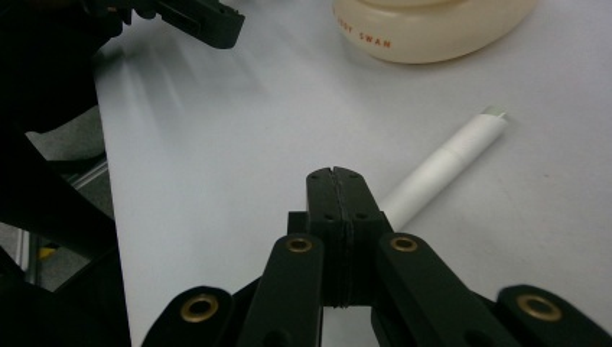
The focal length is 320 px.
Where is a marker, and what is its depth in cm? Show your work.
Pixel: (443, 166)
Opposite edges: (433, 154), (455, 178)
Size in the image = sqrt((455 - 433)^2 + (178 - 154)^2) = 33 px
Actual size: about 1.3 cm
Depth = focal length * actual size / size in the image = 320 * 1.3 / 33 = 12.6 cm
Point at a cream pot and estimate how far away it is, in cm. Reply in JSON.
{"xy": [433, 28], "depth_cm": 13.5}
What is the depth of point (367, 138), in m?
0.151
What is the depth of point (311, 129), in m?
0.164
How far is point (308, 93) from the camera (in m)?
0.178
